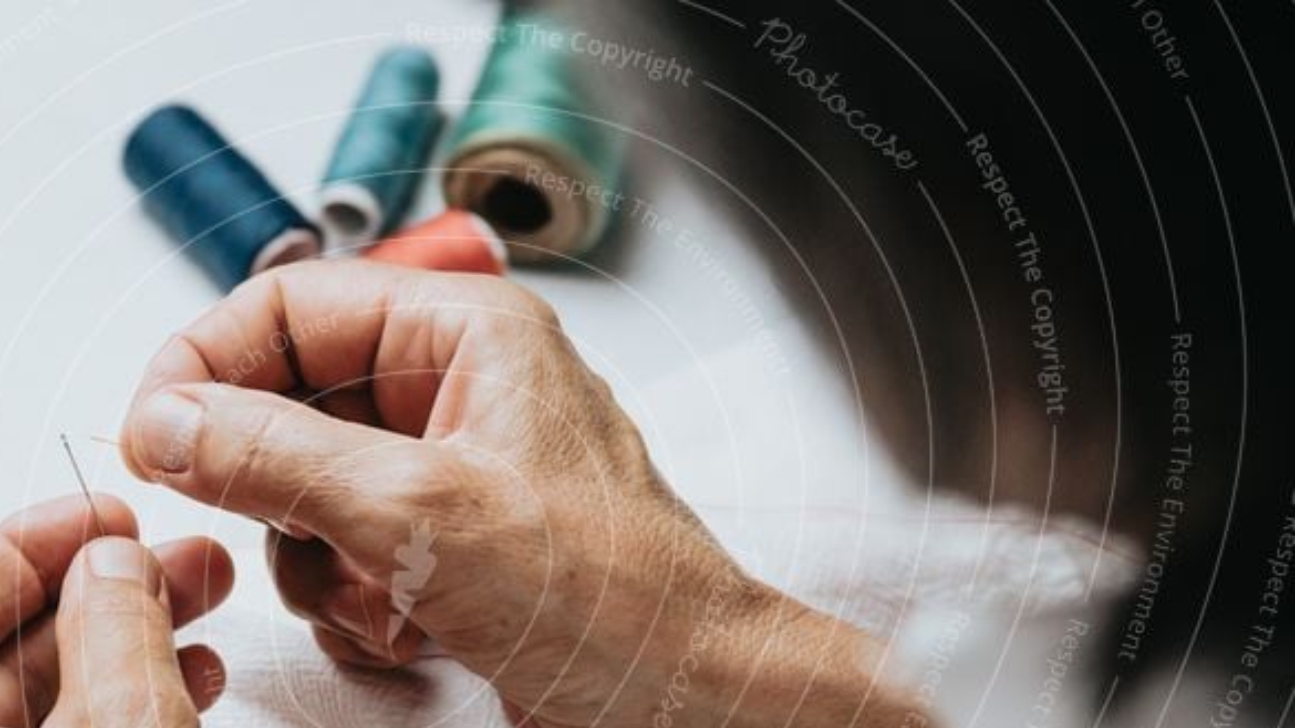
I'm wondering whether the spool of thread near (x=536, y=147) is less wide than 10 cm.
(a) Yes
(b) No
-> (a) Yes
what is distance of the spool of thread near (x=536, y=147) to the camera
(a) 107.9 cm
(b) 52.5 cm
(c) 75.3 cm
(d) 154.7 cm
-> (c) 75.3 cm
